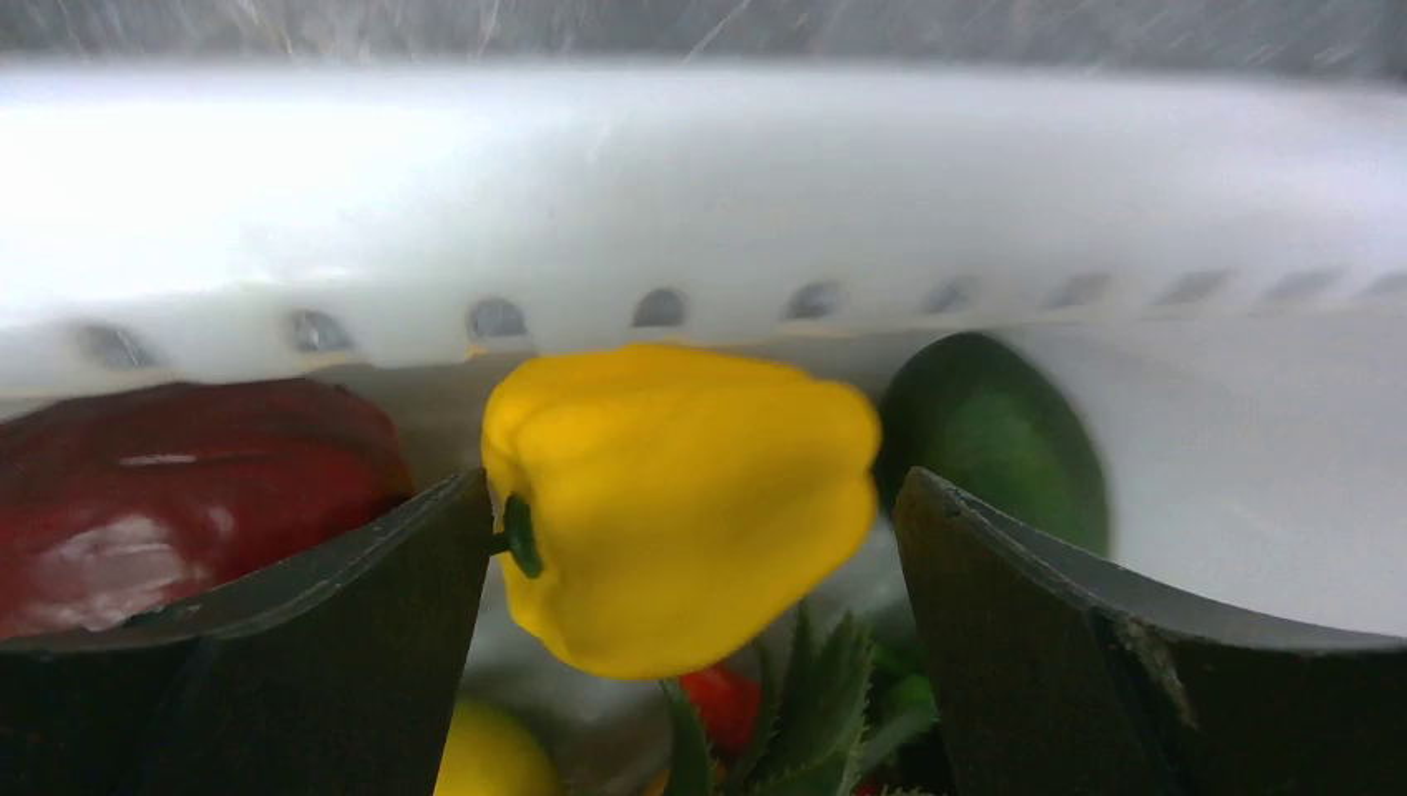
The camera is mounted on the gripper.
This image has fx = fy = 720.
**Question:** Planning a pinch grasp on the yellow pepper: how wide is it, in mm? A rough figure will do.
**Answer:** Around 82 mm across.

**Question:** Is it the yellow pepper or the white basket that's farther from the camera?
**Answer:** The white basket.

